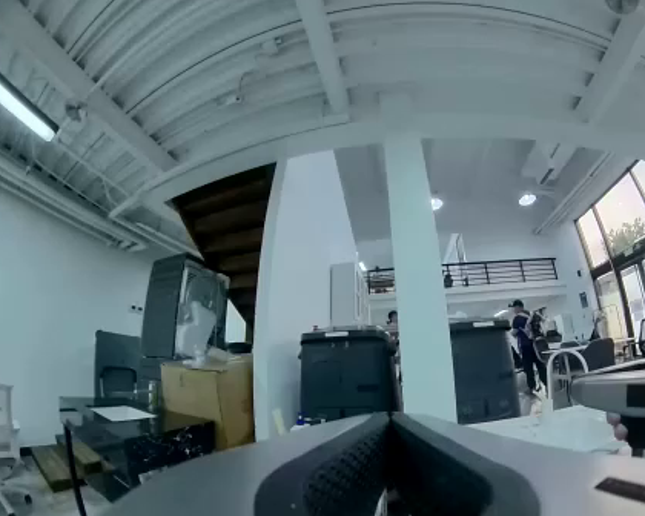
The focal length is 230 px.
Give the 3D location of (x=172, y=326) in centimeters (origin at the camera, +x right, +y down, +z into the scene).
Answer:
(-121.4, 49.3, 174.4)

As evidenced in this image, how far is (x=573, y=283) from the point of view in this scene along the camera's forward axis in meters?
4.00

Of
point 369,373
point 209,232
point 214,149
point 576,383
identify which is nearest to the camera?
point 576,383

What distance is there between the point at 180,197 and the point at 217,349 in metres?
1.72

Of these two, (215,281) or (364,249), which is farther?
(364,249)

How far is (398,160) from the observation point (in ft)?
4.05

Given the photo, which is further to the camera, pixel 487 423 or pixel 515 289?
pixel 515 289

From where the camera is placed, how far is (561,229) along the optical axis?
463.7cm

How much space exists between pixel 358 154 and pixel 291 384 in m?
4.76

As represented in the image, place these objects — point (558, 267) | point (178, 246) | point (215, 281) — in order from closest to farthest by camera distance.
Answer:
point (215, 281) → point (178, 246) → point (558, 267)

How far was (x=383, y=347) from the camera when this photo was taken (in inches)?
48.11

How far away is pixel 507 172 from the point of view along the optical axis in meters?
4.58

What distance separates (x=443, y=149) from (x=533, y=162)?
230.8 cm

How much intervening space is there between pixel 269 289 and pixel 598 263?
7987 mm

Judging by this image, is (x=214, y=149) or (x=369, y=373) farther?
(x=214, y=149)

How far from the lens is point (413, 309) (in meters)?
0.89

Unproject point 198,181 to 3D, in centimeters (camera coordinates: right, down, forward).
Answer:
(-117.4, -72.3, 217.9)

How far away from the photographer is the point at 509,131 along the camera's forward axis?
1.26 metres

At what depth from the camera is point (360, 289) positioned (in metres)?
2.81

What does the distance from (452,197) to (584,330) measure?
540.3 cm

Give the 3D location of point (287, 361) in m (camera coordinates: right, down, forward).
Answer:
(-0.253, 0.678, 1.478)

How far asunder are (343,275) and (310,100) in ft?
5.61

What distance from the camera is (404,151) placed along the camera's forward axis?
49.20 inches
